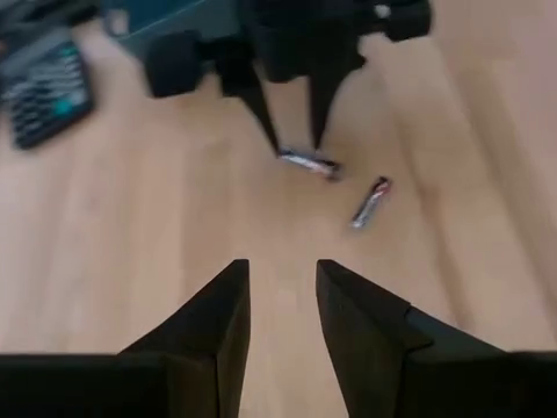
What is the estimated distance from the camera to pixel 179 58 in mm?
223

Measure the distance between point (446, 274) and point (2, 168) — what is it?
0.495 meters

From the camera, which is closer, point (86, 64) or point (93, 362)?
point (93, 362)

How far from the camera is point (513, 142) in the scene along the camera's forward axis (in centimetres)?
26.7

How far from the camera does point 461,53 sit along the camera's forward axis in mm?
312

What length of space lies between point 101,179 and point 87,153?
48 mm

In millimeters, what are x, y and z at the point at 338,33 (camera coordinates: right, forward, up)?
(28, 183, 84)

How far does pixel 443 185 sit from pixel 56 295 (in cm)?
33.6

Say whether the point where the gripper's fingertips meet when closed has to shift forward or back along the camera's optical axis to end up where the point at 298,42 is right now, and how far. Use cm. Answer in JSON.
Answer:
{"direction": "forward", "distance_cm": 7.2}

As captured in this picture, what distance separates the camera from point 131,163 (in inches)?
14.66

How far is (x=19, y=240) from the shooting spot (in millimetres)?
375

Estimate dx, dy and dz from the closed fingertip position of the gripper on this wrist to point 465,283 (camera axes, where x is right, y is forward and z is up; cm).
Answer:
(11.1, 12.7, -2.6)

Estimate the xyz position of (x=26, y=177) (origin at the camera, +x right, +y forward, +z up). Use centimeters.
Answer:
(-29.4, 41.7, 3.7)

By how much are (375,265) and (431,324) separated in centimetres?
19.3

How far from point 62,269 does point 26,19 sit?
461 mm

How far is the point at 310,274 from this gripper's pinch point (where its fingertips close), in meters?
0.161

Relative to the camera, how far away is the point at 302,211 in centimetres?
29.1

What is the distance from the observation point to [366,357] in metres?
0.077

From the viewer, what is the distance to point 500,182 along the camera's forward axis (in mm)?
257

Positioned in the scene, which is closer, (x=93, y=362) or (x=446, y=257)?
(x=93, y=362)

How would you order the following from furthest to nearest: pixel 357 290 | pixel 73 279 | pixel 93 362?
pixel 73 279 > pixel 357 290 > pixel 93 362

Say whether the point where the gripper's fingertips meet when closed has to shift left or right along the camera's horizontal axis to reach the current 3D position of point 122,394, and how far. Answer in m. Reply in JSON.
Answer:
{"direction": "left", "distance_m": 0.018}

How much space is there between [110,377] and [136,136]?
0.390 m

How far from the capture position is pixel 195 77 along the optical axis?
0.755 ft

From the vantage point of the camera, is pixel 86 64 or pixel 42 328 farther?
pixel 86 64

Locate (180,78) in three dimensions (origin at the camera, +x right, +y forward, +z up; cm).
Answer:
(-6.1, 22.8, 8.0)

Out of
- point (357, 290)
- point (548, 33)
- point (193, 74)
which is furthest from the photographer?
point (548, 33)
